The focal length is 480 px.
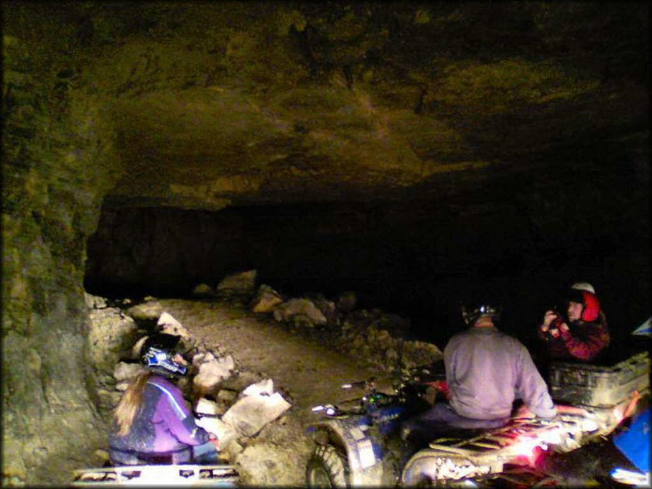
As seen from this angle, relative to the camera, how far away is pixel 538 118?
21.6ft

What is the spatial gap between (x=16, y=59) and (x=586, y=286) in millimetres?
6254

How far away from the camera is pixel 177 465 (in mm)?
3965

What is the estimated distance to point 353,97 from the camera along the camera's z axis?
5.83 metres

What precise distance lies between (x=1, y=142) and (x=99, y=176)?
149 cm

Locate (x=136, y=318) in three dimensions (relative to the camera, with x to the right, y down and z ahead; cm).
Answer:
(-296, 116, 758)

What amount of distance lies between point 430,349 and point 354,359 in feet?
4.40

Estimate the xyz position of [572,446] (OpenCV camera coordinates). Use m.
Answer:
(2.07, 1.69, 4.06)

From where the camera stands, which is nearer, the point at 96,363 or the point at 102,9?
the point at 102,9

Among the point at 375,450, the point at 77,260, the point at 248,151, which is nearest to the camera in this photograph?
the point at 375,450

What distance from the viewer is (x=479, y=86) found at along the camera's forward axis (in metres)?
5.68

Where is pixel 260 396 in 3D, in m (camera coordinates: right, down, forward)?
(-0.74, 1.72, 5.47)

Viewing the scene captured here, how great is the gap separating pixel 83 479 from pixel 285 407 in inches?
94.5

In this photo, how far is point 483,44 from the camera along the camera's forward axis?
4.94 metres

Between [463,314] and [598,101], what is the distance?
3.89 meters

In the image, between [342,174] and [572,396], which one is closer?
[572,396]

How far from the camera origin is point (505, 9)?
444cm

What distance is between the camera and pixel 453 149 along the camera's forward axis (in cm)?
752

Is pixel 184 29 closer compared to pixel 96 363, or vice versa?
pixel 184 29

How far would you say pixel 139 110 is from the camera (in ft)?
18.9

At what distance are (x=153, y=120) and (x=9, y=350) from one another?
10.2 feet

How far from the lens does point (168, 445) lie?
165 inches

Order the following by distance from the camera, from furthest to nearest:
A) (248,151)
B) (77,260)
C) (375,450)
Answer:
1. (248,151)
2. (77,260)
3. (375,450)
